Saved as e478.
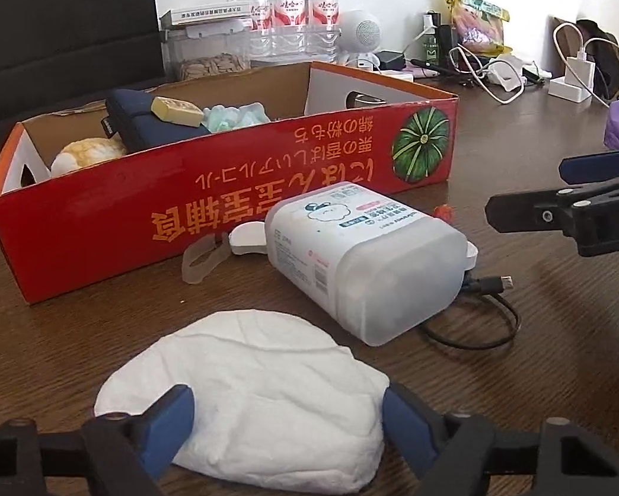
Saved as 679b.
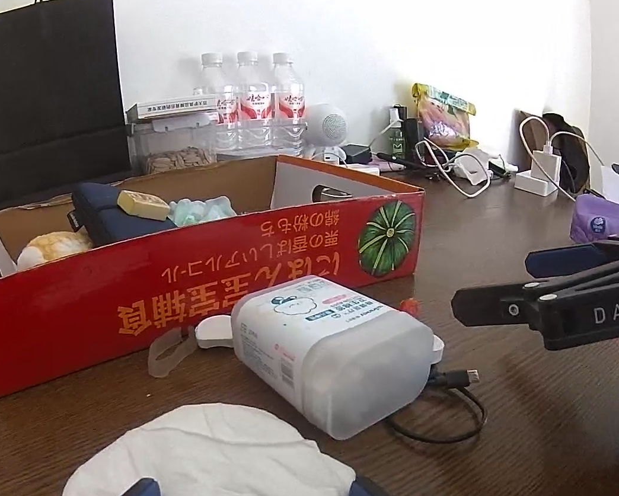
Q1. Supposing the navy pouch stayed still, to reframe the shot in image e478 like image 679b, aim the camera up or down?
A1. up

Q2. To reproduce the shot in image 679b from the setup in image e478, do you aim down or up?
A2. up

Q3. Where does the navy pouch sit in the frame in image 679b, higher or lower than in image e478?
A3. lower

